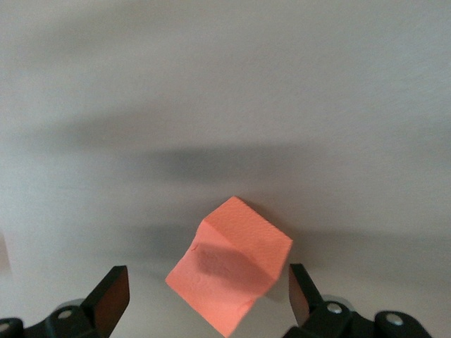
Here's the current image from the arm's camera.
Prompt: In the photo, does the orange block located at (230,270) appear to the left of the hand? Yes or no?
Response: no

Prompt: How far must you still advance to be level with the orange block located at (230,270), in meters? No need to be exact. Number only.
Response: 0.02

